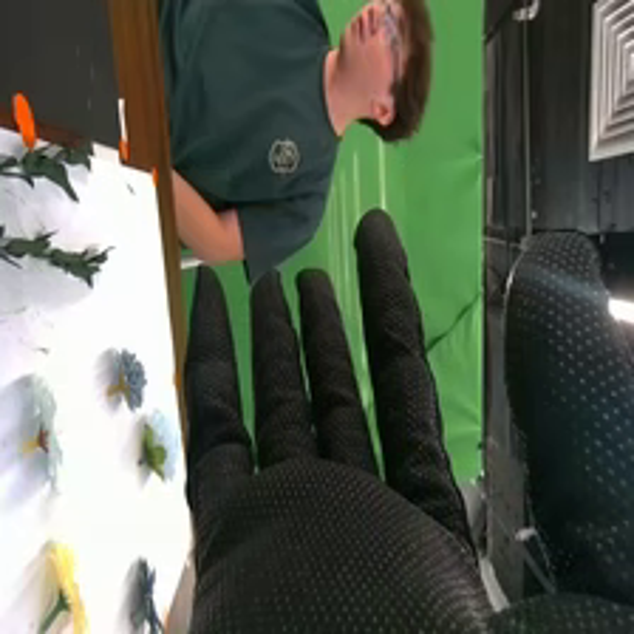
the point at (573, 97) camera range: 7 ft
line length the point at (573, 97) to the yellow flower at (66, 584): 9 ft
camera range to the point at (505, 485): 9 ft
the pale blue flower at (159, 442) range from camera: 1 ft
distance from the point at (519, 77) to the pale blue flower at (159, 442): 9 ft
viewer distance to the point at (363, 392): 5 ft
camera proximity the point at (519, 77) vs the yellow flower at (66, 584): the yellow flower at (66, 584)
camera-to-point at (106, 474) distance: 1 ft
